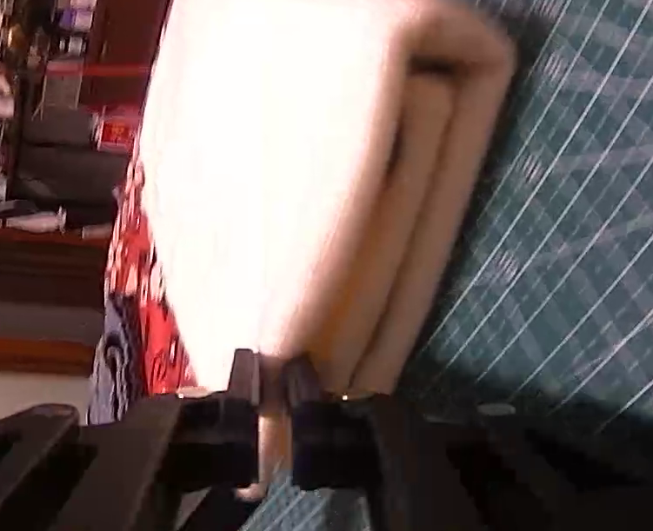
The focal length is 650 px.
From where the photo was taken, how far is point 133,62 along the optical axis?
1908 millimetres

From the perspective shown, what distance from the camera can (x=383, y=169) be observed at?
4.98 inches

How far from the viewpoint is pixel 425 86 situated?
12.1 centimetres

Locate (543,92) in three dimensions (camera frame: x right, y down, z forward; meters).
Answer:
(0.044, -0.034, 0.121)

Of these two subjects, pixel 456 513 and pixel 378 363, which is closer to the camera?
pixel 456 513

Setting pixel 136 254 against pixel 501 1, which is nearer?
pixel 501 1

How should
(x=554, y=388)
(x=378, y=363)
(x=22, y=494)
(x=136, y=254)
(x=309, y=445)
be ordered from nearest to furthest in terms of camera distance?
(x=22, y=494) < (x=309, y=445) < (x=554, y=388) < (x=378, y=363) < (x=136, y=254)

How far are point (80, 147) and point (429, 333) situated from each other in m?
2.55

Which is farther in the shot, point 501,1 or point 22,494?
point 501,1

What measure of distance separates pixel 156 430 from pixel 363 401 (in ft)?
0.11

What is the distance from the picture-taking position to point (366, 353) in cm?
15.6

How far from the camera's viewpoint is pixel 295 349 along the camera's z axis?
0.476ft

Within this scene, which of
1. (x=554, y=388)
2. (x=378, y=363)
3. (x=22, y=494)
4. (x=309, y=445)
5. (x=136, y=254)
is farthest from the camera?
(x=136, y=254)

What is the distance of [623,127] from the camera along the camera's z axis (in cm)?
10.3

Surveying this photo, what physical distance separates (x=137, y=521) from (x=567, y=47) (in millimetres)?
109

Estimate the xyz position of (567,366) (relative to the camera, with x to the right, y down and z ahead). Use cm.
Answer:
(4.5, 1.9, 11.4)

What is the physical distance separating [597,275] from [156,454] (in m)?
0.08

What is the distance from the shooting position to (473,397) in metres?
0.14

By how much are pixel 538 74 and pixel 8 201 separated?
253.5 cm

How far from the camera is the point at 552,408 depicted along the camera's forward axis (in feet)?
0.38

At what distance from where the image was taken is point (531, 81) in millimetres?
124

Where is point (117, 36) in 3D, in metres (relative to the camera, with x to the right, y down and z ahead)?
(-0.642, -0.707, 1.840)
